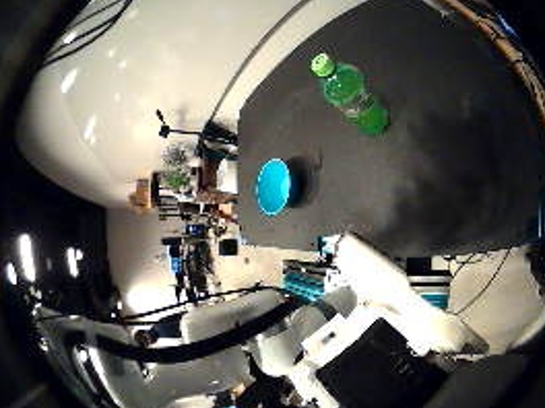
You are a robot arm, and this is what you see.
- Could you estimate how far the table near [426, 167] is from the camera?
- 20.7 cm.
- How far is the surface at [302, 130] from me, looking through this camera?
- 49.6 cm.
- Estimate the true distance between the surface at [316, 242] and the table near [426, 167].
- 33.1 cm.
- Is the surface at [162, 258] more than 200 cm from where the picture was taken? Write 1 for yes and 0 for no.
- 1
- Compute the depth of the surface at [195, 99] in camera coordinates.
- 87.0 cm.
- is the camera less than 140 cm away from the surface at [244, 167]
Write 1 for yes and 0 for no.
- 1
